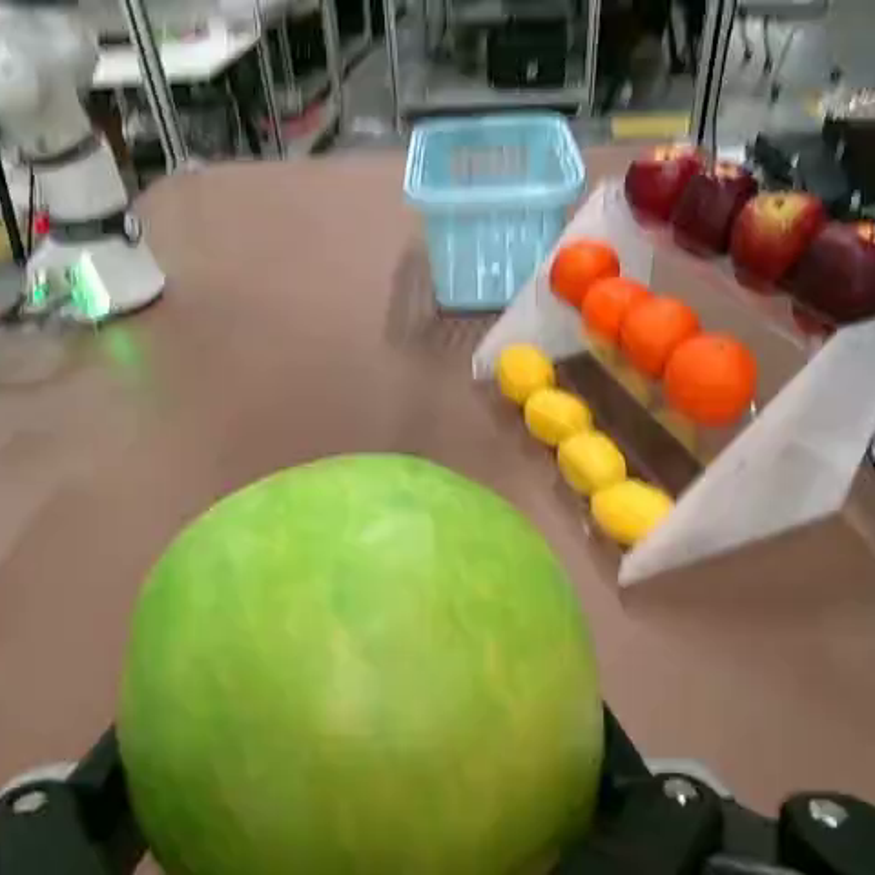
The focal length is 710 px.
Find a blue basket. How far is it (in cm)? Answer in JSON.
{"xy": [489, 226], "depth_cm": 90.3}
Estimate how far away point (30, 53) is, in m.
0.831
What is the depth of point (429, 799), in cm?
8.9
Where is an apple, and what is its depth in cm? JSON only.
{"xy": [775, 223], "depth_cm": 56.9}
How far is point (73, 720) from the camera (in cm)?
54.3
